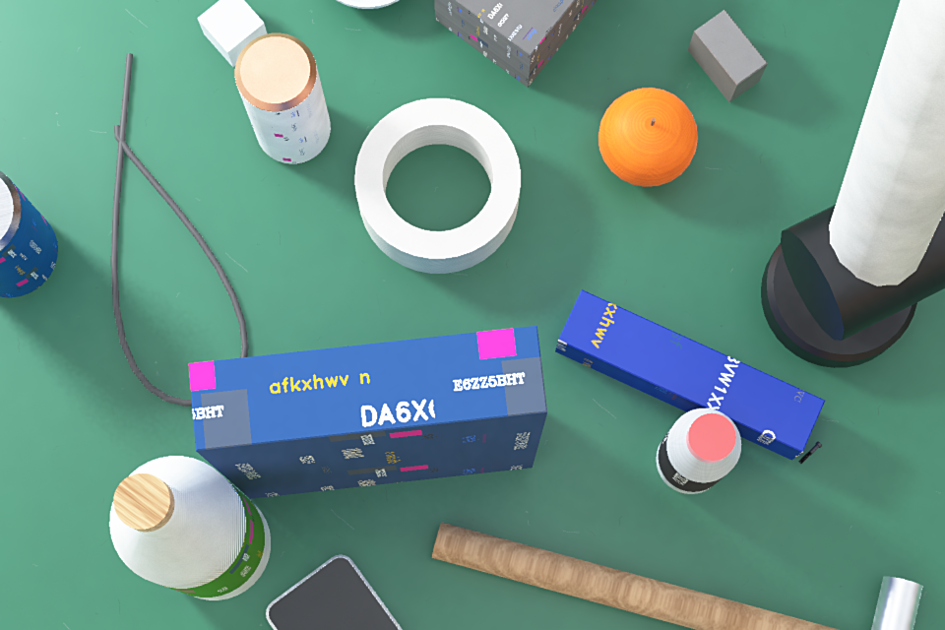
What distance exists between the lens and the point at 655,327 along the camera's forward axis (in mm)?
1297

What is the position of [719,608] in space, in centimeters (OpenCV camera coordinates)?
(16.4, 19.6, 128.1)

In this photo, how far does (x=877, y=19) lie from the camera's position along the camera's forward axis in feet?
4.550

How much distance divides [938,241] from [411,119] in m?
0.367

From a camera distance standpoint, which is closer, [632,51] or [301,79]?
[301,79]

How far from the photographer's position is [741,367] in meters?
1.291

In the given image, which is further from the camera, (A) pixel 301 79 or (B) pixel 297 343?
(B) pixel 297 343

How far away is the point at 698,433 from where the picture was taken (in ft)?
3.954

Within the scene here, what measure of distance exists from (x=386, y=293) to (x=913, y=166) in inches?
17.67

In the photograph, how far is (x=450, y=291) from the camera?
134.8 centimetres

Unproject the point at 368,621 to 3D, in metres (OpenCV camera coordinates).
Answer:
(-0.070, 0.207, 1.295)

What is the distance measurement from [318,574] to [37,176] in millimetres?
347

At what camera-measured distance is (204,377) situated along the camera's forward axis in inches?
41.94

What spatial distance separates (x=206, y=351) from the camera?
133.9 cm

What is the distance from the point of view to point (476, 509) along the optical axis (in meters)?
1.318

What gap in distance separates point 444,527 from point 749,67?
0.382 metres

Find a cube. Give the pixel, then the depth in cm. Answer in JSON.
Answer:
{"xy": [231, 27], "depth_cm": 135.0}
